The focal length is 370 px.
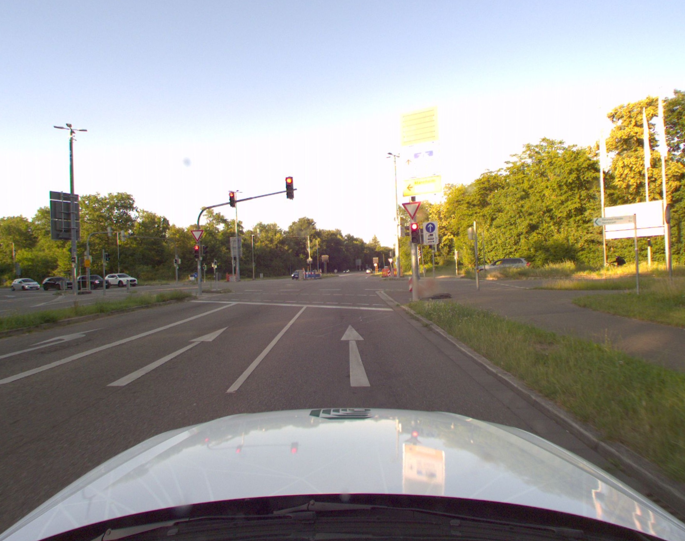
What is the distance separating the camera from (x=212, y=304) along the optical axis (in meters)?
16.3

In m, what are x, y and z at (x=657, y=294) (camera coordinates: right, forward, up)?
(9.37, 11.32, -0.69)

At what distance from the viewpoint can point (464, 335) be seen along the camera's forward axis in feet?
24.1

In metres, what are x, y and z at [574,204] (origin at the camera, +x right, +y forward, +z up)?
(30.43, 49.73, 8.58)

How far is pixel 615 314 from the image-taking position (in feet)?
29.9

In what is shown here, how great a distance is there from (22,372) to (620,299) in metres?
14.1

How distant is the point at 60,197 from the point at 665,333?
39.9m

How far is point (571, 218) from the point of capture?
51.4 m

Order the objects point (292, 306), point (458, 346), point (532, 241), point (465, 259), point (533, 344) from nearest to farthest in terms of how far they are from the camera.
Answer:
point (533, 344)
point (458, 346)
point (292, 306)
point (532, 241)
point (465, 259)

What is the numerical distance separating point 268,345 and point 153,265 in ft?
267

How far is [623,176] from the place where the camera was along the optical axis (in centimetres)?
4200

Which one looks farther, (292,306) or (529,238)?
(529,238)

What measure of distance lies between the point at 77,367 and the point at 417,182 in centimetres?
1257

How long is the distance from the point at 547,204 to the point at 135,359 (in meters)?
64.7

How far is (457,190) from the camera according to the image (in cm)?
7404

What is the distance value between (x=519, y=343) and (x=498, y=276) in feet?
74.3

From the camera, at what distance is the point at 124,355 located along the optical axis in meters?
6.47

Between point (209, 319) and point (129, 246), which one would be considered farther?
point (129, 246)

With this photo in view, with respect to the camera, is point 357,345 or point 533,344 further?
point 357,345

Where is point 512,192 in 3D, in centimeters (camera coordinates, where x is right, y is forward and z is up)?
(2259, 5001, 1023)

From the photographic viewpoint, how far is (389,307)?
1329 centimetres

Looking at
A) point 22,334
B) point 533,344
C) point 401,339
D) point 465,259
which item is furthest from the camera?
point 465,259

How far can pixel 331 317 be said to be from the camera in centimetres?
1109
